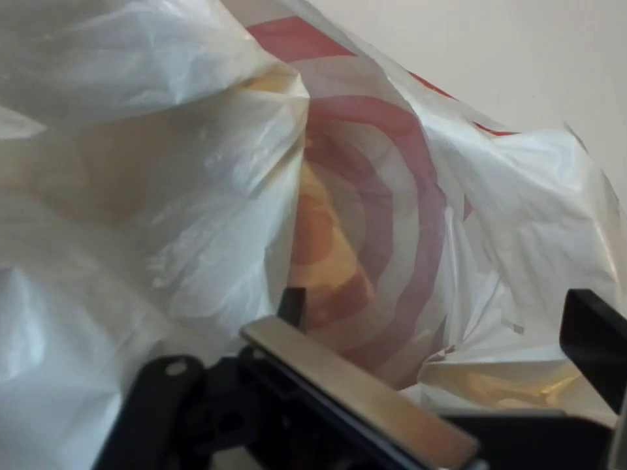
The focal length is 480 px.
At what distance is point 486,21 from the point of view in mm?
321

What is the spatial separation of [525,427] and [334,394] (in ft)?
0.119

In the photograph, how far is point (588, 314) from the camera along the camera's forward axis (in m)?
0.141

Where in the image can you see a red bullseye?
(377,208)

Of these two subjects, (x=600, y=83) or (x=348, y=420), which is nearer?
(x=348, y=420)

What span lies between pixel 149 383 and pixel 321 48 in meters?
0.203

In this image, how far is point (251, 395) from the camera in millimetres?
108

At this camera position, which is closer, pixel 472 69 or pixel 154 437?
pixel 154 437

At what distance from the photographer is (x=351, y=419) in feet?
0.267

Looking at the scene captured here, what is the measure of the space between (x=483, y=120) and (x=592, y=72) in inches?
4.98

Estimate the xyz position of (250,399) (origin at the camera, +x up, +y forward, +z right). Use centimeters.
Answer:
(-3.7, 10.9, -1.4)

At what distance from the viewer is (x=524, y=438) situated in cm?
8.4

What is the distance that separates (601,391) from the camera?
0.133 meters

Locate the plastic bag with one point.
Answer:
[219,228]

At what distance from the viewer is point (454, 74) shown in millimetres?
315

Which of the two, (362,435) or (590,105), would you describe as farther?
(590,105)

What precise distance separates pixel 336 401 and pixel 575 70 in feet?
1.247

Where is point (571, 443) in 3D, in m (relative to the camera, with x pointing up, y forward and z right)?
(-0.038, 0.083, 0.046)

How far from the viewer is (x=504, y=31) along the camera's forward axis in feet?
1.078
